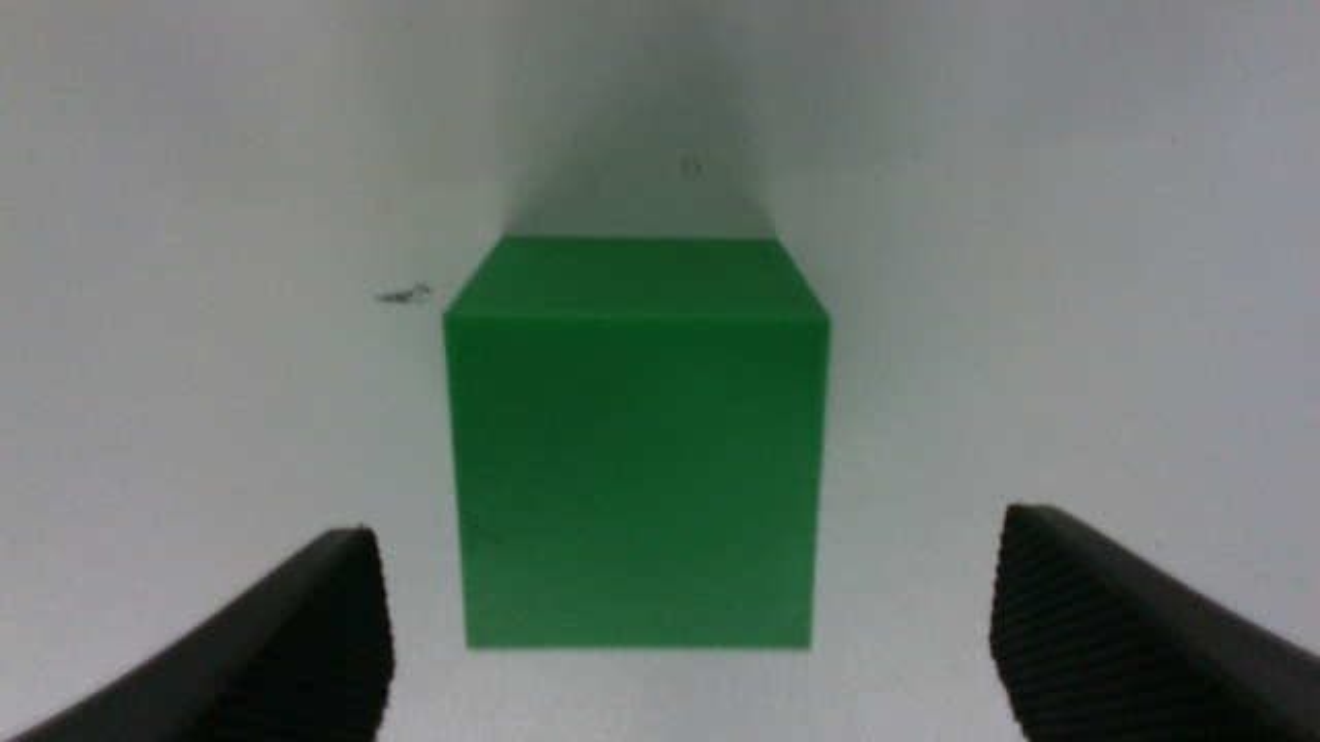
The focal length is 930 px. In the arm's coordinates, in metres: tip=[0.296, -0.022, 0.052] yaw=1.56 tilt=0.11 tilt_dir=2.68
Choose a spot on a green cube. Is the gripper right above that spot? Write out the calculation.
Green cube: pixel (640, 347)
Where the gripper would land: (700, 606)
Gap right in the picture ~ -0.007 m
Gap up in the picture ~ 0.036 m
Picture right, in the arm's axes = (cos(yaw), sin(yaw)) = (cos(1.56), sin(1.56)) = (0.011, 1.000)
Picture up, in the arm's axes = (-sin(yaw), cos(yaw)) = (-1.000, 0.011)
Move = gap right * picture right + gap up * picture up = -0.007 * (0.011, 1.000) + 0.036 * (-1.000, 0.011) = (-0.036, -0.007) m
Goal = tip + move = (0.296, -0.022) + (-0.036, -0.007) = (0.260, -0.029) m
Distance to move = sqrt((-0.036)**2 + (-0.007)**2) = 0.037 m
Lined up (within 0.02 m)? 0.037 >= 0.02, so no
